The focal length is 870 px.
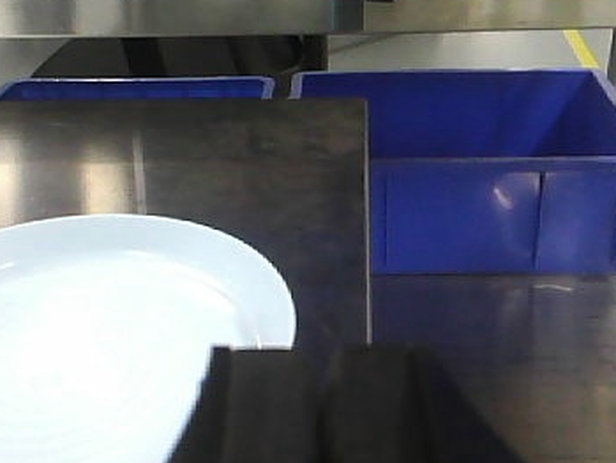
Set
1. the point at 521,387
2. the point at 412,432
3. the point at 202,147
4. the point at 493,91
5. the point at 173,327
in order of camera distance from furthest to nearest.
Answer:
the point at 493,91, the point at 521,387, the point at 202,147, the point at 173,327, the point at 412,432

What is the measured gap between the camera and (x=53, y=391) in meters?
0.33

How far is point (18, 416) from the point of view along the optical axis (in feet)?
1.04

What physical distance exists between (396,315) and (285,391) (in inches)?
38.12

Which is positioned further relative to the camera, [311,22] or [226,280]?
[311,22]

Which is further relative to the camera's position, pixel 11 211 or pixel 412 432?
pixel 11 211

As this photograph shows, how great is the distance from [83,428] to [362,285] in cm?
13.3

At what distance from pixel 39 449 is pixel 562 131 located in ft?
3.61

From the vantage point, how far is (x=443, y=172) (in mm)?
1052

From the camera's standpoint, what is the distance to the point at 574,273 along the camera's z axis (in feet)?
3.62

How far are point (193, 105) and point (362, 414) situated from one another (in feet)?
1.64

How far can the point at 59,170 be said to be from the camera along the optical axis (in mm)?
504

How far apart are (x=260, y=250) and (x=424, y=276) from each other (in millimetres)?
736

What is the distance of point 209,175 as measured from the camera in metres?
0.49

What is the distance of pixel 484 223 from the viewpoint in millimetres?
1081

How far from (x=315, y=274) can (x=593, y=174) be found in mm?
732

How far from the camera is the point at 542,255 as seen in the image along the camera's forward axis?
1.09 metres

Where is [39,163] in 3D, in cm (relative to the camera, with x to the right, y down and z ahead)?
(-15.7, -4.0, 51.4)

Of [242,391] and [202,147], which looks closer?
[242,391]

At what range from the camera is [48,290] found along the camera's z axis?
1.261 ft

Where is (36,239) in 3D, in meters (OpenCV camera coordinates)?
(-0.122, 0.003, 0.397)

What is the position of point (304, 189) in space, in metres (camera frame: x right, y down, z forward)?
(-0.002, -0.022, 0.468)

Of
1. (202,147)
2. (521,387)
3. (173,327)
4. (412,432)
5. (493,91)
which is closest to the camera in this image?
(412,432)
